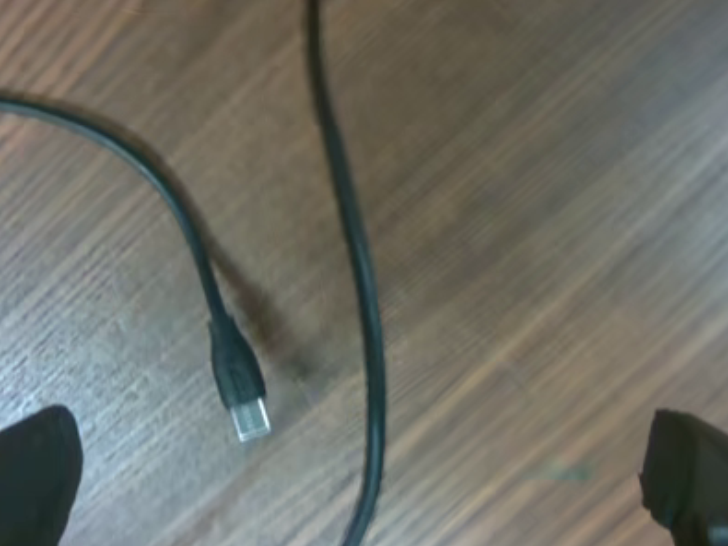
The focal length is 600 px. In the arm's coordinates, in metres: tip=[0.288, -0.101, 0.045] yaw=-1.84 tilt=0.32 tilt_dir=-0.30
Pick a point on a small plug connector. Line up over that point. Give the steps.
Small plug connector: pixel (233, 356)
Going straight down, the gripper lands at: (370, 334)
Gap right in the image ~ -0.033 m
Gap up in the image ~ -0.004 m
Image right, in the arm's axes = (cos(yaw), sin(yaw)) = (cos(-1.84), sin(-1.84)) = (-0.266, -0.964)
Image up, in the arm's axes = (-sin(yaw), cos(yaw)) = (0.964, -0.266)
Move = gap right * image right + gap up * image up = -0.033 * (-0.266, -0.964) + (-0.004) * (0.964, -0.266) = (0.005, 0.033) m
Target = tip + move = (0.288, -0.101) + (0.005, 0.033) = (0.293, -0.068) m
Length of the move = sqrt(0.005**2 + 0.033**2) = 0.033 m
Lined up to begin with (within 0.02 m)? 0.033 >= 0.02, so no
